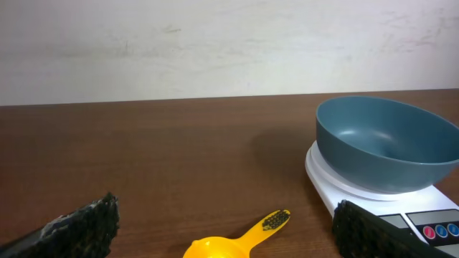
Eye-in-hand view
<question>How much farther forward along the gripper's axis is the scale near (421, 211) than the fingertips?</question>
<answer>13.3 centimeters</answer>
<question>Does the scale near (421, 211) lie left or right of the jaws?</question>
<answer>right</answer>
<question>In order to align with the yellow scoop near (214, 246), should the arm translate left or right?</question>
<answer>left</answer>
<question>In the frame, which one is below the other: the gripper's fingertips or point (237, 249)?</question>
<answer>point (237, 249)</answer>
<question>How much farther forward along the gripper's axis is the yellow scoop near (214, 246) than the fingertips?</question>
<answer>8.3 centimeters</answer>
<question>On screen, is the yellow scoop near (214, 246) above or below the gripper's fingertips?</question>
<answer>below</answer>
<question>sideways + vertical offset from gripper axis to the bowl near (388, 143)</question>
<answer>24.2 centimeters to the right, then 10.3 centimeters down</answer>
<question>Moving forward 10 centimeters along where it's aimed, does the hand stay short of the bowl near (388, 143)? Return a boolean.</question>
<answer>true</answer>
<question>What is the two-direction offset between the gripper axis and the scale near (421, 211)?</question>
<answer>22.8 centimeters to the right, then 13.7 centimeters down</answer>
